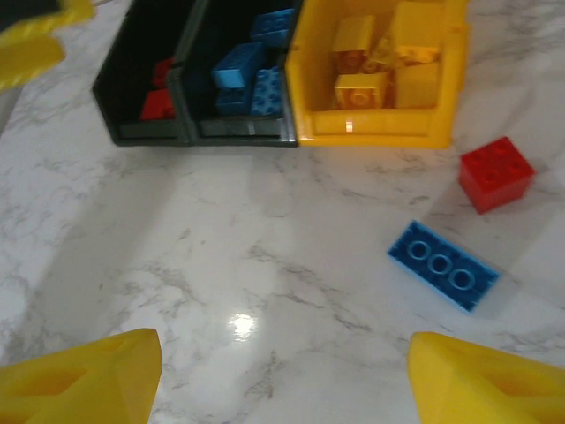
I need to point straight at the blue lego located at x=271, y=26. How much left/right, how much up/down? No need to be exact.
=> left by 16 mm, up by 101 mm
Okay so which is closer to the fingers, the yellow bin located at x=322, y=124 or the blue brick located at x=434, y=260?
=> the blue brick
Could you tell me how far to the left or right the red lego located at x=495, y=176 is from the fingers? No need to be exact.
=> right by 131 mm
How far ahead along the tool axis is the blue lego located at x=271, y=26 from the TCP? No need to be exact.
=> 354 mm
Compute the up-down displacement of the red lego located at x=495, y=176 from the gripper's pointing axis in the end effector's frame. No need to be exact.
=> up by 4 mm
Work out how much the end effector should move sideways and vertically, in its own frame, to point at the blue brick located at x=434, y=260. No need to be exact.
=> right by 100 mm, down by 53 mm
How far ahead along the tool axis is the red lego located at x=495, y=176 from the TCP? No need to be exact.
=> 138 mm
